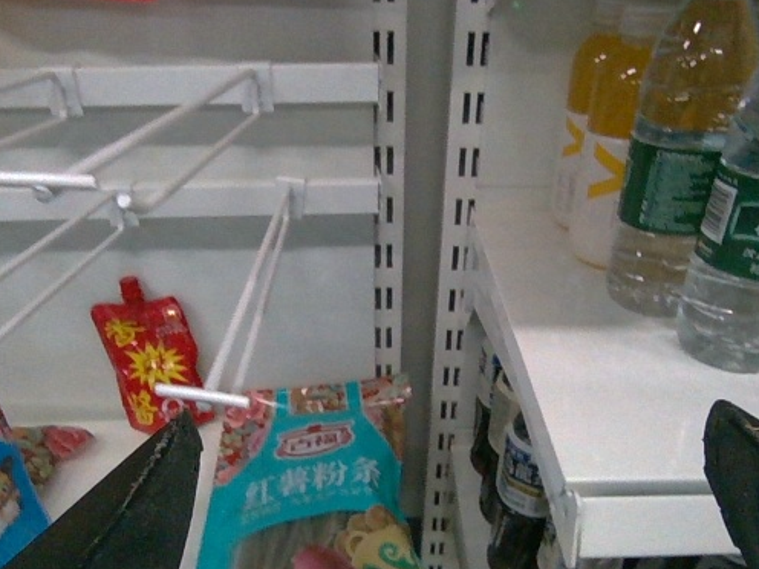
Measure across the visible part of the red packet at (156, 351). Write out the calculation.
Real size ≈ 8.7 cm
Endpoints: (114, 367), (194, 339)
Size in the image = √((194 − 114)² + (367 − 339)²) = 85 px
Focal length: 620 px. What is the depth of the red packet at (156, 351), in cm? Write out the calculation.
Depth = focal length × real size / size in the image = 620 × 8.7 / 85 = 63.5 cm
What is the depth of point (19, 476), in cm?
43.6
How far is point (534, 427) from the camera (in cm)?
33.7
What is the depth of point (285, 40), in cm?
48.7
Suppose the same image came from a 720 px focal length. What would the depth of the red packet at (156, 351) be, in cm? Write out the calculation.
Depth = focal length × real size / size in the image = 720 × 8.7 / 85 = 73.7 cm
